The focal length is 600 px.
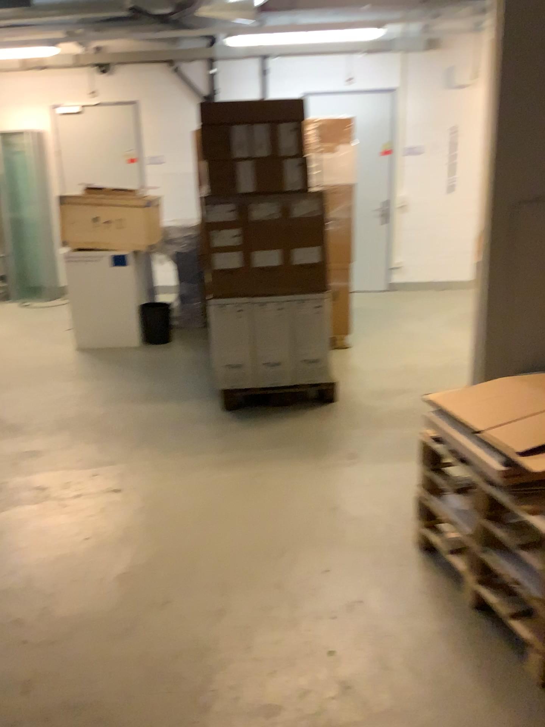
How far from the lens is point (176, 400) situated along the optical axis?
13.8 ft

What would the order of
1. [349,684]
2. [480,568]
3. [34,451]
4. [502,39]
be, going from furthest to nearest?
[34,451], [502,39], [480,568], [349,684]

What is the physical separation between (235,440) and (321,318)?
98 cm

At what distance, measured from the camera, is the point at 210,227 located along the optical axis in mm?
3709

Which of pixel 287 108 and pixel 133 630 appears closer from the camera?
pixel 133 630

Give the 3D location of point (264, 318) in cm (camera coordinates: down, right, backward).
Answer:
(-24, -5, -387)

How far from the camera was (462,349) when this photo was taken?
489 cm

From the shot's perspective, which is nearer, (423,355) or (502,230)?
(502,230)

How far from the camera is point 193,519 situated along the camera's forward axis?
2.78 m

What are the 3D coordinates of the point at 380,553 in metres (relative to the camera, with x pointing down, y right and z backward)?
(0.81, 0.45, -2.48)

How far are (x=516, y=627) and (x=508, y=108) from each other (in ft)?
7.25

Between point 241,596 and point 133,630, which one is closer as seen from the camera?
point 133,630

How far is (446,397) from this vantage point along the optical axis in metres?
2.35

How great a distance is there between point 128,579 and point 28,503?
877 millimetres

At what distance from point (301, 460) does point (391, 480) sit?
51cm

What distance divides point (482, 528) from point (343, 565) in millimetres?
579

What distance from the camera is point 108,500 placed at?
2965 millimetres

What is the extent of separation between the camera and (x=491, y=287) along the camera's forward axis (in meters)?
3.01

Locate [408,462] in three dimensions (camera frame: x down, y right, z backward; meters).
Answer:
(0.58, 0.74, -3.24)

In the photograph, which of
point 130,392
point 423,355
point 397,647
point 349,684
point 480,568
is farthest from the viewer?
point 423,355

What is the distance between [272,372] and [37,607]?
2.09 metres

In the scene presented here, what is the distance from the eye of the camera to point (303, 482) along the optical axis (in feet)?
10.1

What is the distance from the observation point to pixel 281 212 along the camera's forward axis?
12.2 feet
